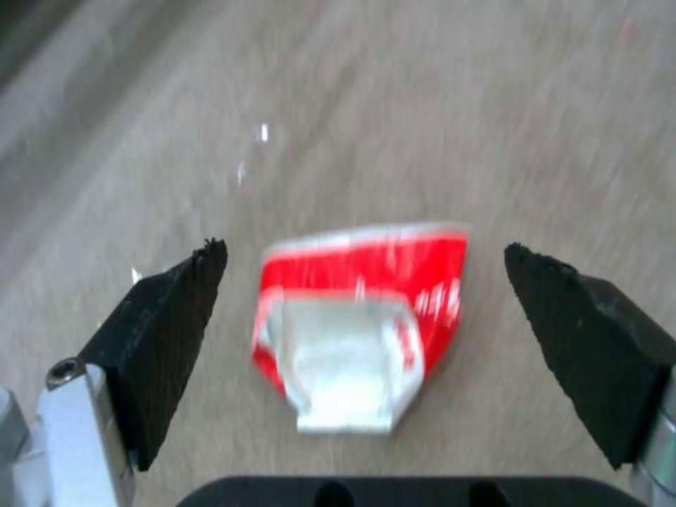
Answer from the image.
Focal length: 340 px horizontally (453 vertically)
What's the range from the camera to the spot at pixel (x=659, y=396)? Around 7cm
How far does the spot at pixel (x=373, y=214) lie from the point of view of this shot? Around 29cm
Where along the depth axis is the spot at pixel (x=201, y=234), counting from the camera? Around 34cm
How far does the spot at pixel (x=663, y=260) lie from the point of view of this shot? Around 22cm
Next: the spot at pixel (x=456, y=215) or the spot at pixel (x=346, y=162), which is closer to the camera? The spot at pixel (x=456, y=215)
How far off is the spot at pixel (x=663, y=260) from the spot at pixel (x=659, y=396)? Around 21cm
